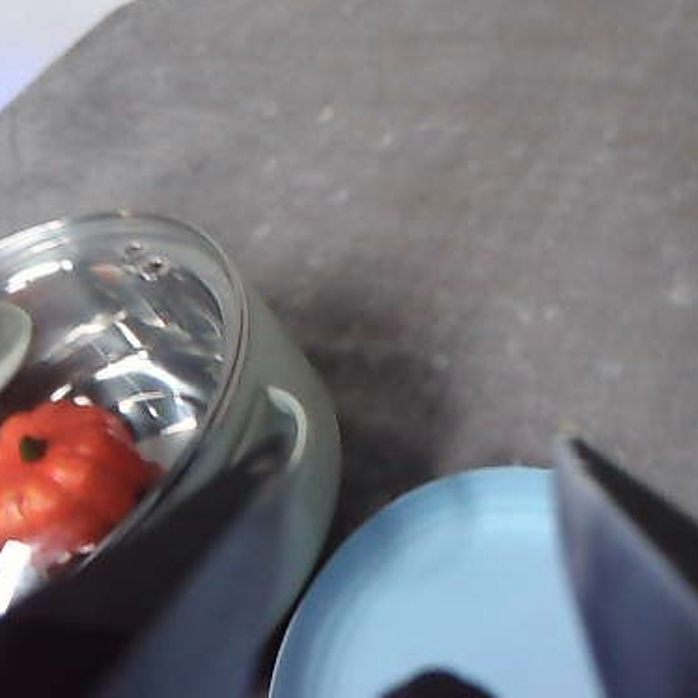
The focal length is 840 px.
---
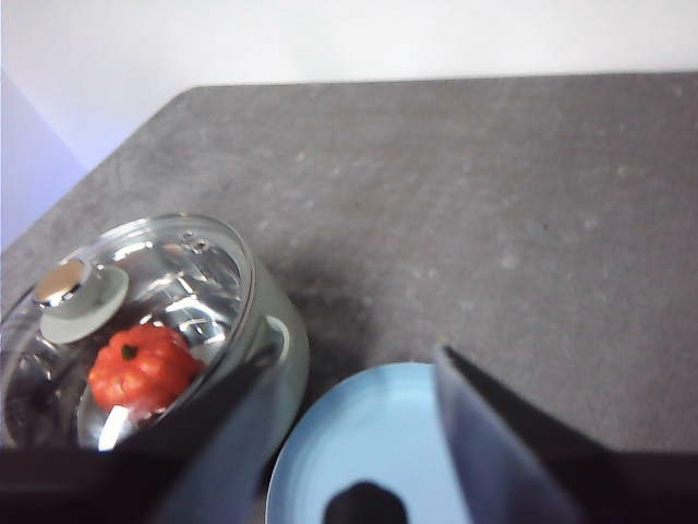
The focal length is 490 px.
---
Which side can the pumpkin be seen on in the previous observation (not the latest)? Left.
